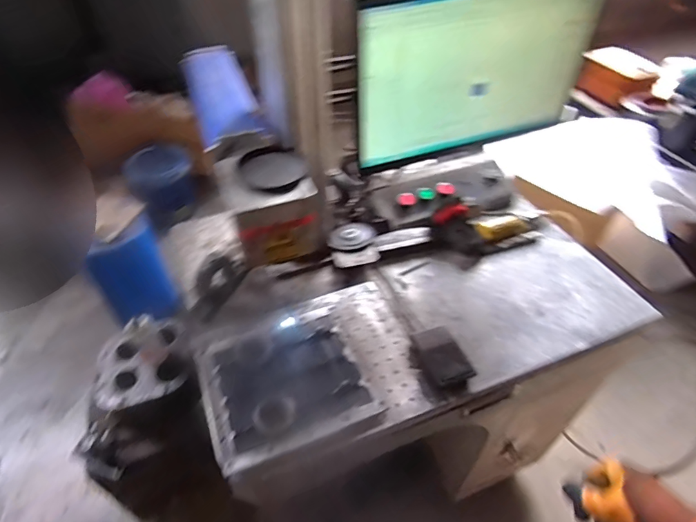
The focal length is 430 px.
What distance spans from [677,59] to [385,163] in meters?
1.942

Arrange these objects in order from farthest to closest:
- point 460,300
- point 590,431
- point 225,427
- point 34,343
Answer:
1. point 34,343
2. point 590,431
3. point 460,300
4. point 225,427

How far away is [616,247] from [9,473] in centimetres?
233.9

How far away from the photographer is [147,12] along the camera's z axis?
2361 mm

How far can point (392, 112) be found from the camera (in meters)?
0.730

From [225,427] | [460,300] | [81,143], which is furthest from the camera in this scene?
[81,143]

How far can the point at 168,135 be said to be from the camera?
2.087 m

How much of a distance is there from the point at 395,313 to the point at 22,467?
4.362ft

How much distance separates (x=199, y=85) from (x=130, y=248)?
38.95 inches

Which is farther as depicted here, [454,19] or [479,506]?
[479,506]

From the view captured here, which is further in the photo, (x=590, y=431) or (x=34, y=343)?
(x=34, y=343)

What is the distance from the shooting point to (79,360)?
1.860m

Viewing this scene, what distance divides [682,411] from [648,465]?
0.711 feet

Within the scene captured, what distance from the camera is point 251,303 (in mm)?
799

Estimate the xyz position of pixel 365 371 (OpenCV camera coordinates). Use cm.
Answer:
(2.6, 17.4, 70.1)

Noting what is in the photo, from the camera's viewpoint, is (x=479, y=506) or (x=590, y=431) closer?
(x=479, y=506)

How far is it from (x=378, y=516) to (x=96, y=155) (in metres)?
1.927

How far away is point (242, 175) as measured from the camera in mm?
530

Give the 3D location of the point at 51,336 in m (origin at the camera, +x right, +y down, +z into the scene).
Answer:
(-1.275, 0.324, 1.810)

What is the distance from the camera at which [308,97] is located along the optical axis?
65.1cm

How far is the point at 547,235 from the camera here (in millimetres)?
967

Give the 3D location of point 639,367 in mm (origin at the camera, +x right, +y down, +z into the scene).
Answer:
(969, 354, 1526)

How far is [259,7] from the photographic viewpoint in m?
0.615
